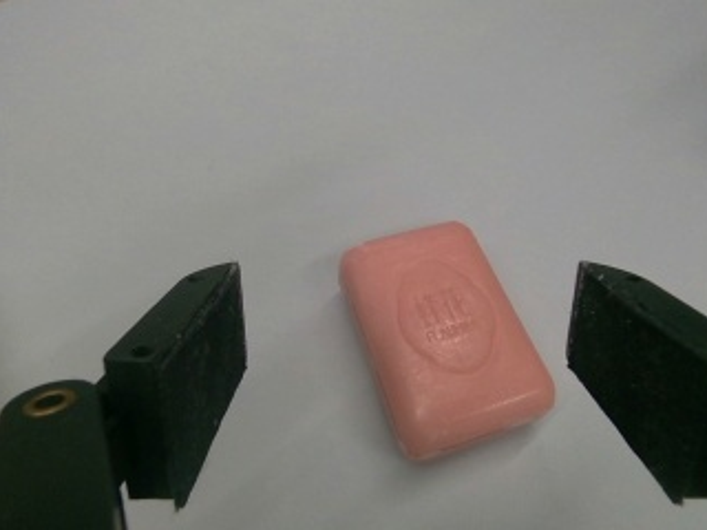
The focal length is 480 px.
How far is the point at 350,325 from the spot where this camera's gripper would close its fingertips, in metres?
0.079

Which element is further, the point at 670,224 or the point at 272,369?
the point at 670,224

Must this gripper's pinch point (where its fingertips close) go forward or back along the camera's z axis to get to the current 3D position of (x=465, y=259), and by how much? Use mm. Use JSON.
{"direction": "forward", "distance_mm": 60}

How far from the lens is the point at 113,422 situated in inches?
2.62

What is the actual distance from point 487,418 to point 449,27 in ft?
0.821

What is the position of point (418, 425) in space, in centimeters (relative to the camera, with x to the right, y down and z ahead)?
(2.0, 4.9, 14.6)

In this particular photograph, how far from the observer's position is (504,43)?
29.4 cm

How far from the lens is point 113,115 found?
24.7 cm

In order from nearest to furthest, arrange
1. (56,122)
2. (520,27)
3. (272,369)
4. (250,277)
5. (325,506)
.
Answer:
1. (325,506)
2. (272,369)
3. (250,277)
4. (56,122)
5. (520,27)

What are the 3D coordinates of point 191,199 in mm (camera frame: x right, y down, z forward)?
(-74, -30, 220)

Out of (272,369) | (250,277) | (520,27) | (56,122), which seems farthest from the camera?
(520,27)

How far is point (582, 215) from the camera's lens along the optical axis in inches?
8.77

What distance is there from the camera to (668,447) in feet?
0.239

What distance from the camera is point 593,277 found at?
0.091m

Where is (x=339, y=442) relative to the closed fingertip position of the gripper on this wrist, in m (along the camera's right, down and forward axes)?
(-0.016, 0.054, 0.052)

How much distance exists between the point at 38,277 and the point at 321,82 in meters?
0.169

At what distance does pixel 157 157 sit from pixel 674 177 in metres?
0.257

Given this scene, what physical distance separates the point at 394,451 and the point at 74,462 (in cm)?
12.6

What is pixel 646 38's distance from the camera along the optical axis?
30.2 cm

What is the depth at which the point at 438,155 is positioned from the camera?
0.240 metres

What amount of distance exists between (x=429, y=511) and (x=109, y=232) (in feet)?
0.558

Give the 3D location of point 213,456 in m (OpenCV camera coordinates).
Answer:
(-0.047, 0.065, 0.162)

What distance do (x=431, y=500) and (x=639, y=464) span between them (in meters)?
0.075

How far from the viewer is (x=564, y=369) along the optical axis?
0.598 feet

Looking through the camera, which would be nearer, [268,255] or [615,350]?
[615,350]

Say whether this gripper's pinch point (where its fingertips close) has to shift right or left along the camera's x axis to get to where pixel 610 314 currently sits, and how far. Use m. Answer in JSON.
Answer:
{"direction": "right", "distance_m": 0.036}
